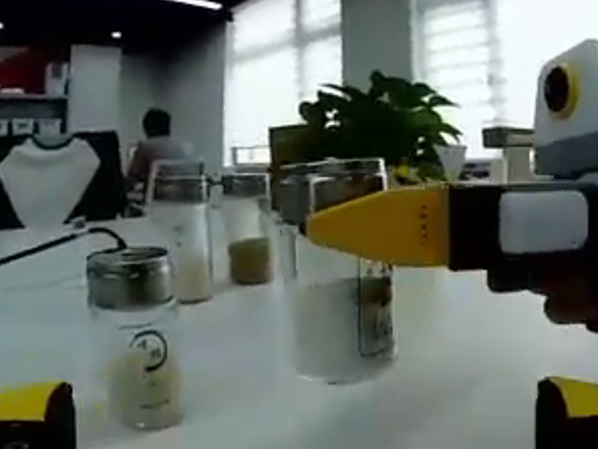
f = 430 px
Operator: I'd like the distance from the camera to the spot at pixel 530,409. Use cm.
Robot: 18.9 cm
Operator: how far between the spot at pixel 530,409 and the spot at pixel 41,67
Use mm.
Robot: 5520 mm
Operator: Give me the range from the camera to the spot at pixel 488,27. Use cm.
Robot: 222.6 cm
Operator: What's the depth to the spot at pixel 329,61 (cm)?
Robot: 327.0 cm
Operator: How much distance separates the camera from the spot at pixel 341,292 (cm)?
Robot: 15.4 cm
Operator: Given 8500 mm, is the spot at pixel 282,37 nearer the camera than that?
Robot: Yep
